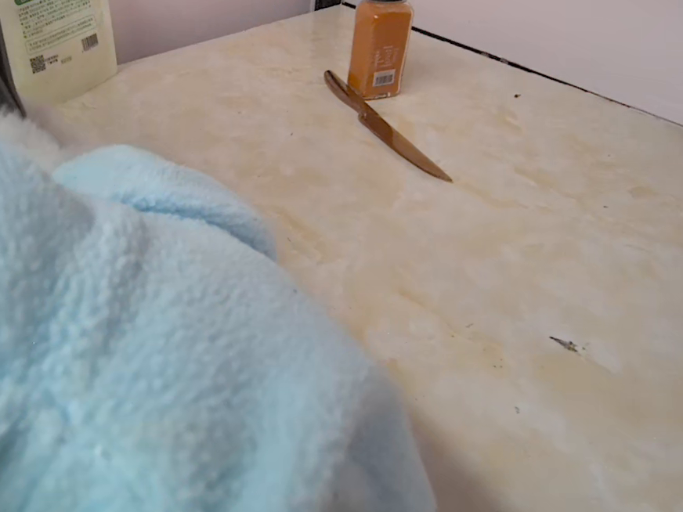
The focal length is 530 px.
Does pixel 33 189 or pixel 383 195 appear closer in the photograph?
pixel 33 189

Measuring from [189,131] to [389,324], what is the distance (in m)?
0.273

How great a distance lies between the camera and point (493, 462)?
0.975ft

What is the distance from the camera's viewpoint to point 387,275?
38.4cm

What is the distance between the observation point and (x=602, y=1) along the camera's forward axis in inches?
24.34

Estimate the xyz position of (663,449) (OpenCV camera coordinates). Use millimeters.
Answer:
(141, 84, 320)

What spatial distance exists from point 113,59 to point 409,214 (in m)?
0.381

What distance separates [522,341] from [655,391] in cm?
6.0

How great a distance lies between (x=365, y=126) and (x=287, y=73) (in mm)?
139

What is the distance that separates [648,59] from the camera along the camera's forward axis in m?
0.611

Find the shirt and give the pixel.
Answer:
(47, 337)

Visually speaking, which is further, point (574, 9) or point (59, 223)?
point (574, 9)

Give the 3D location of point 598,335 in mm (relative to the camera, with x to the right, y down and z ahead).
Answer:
(136, 40, 371)

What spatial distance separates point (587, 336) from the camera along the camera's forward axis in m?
0.369

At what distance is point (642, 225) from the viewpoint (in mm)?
458

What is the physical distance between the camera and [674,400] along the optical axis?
0.344m

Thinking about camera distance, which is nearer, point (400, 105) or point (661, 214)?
point (661, 214)

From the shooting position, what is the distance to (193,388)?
0.204ft
